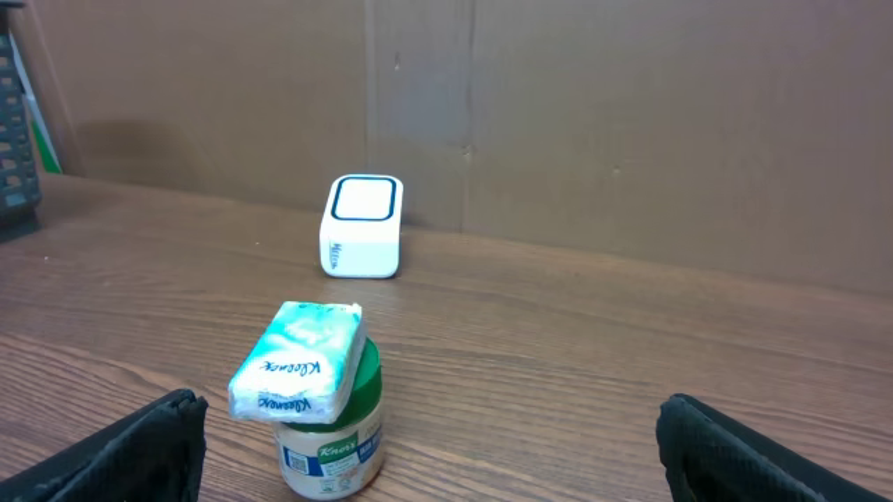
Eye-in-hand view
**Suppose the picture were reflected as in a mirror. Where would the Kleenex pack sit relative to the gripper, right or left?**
right

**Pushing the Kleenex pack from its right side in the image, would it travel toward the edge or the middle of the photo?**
the edge

